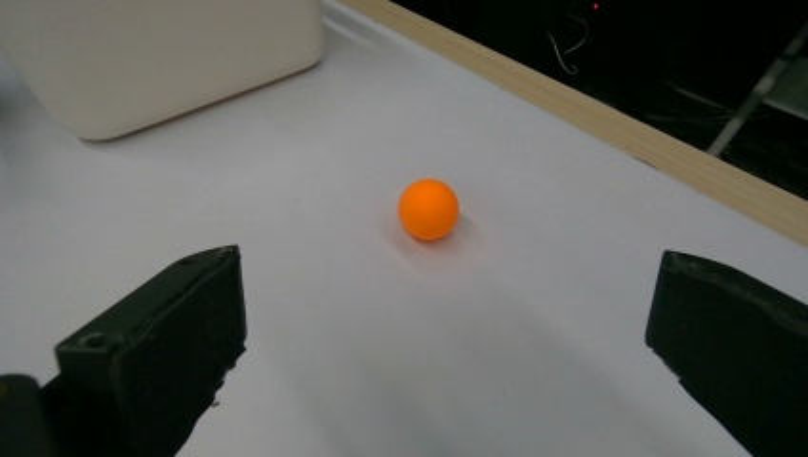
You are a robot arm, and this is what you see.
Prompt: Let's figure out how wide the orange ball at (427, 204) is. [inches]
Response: approx. 1.5 inches

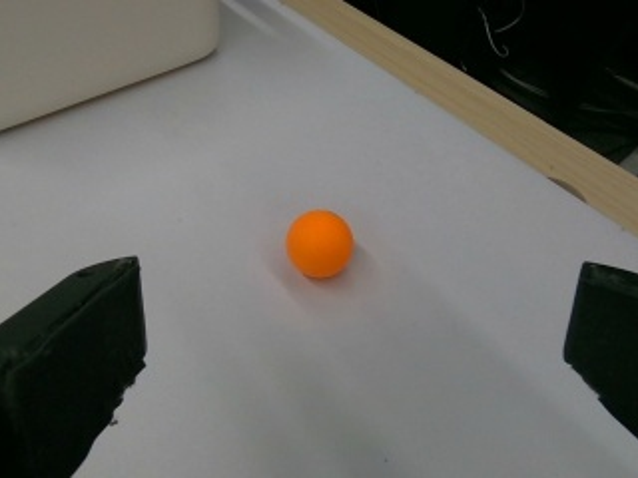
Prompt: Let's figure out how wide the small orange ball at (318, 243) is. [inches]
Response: approx. 1.5 inches

